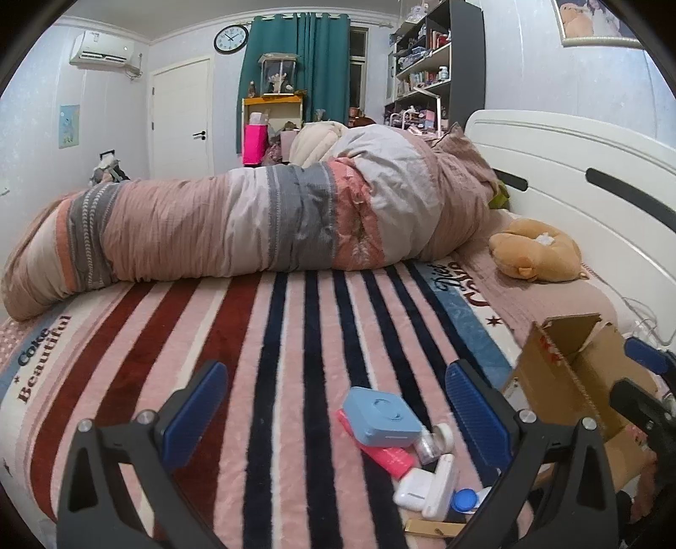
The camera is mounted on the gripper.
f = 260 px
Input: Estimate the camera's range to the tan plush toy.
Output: Roughly 462 millimetres.
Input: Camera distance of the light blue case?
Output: 257 millimetres, roughly.
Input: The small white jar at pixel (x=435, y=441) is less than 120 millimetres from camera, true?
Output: nope
